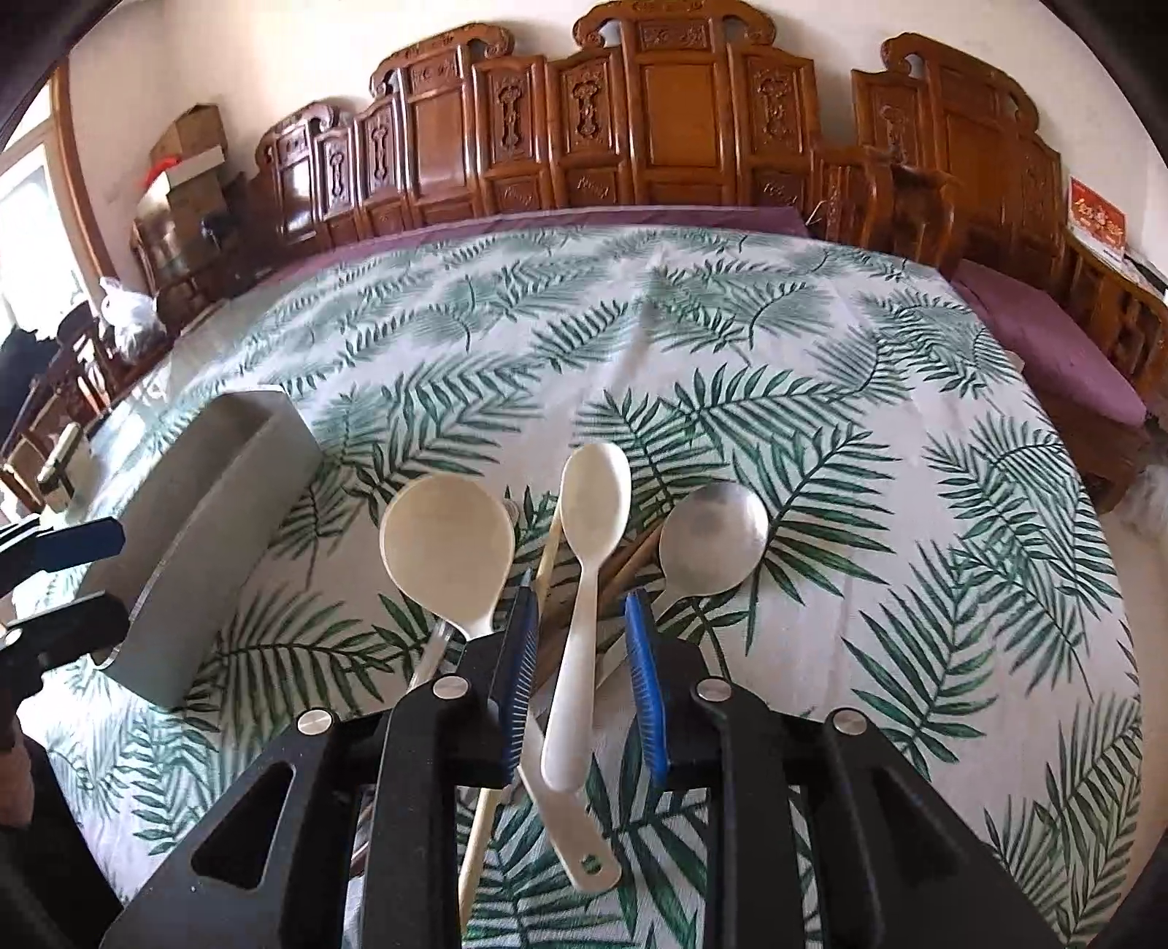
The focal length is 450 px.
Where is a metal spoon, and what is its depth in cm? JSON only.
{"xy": [712, 541], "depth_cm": 17.2}
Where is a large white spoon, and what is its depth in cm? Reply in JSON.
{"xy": [446, 541], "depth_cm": 17.3}
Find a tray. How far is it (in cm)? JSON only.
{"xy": [220, 526], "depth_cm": 18.0}
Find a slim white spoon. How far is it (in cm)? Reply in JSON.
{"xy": [596, 490], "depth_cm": 19.6}
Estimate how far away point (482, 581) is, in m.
0.168
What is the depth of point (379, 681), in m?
0.159
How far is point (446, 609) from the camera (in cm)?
16.1
